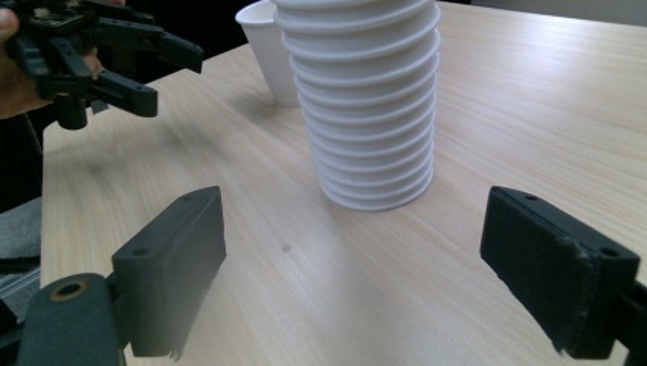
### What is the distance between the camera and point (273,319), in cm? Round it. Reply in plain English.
From where the picture was taken, point (273,319) is about 18 centimeters away.

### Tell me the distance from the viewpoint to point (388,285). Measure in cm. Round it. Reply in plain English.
The estimated depth of point (388,285) from the camera is 18 centimeters.

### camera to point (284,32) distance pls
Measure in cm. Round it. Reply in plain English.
Point (284,32) appears at a camera distance of 17 centimeters.

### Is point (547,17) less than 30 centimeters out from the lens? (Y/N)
N

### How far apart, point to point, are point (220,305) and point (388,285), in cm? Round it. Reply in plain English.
Between point (220,305) and point (388,285), the distance is 10 centimeters.

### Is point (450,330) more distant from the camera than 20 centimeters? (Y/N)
N

